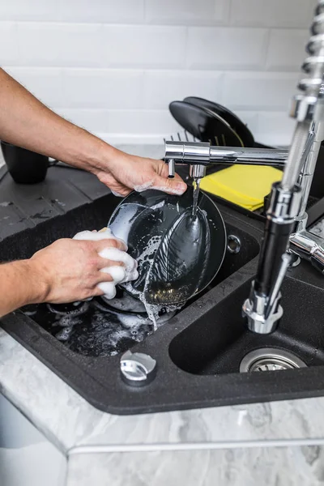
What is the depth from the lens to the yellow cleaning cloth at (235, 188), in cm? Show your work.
Edges: (200, 179), (280, 179)
Physical size across the line of sight: about 17.0 cm
Apparent size = 280 - 200 = 80 px
Focal length: about 460 px
Depth = focal length * physical size / apparent size = 460 * 17.0 / 80 = 97.8 cm
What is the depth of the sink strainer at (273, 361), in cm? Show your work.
Edges: (239, 367), (305, 363)
Physical size across the line of sight: about 11.0 cm
Apparent size = sqrt((305 - 239)^2 + (367 - 363)^2) = 66 px
Depth = focal length * physical size / apparent size = 460 * 11.0 / 66 = 76.7 cm
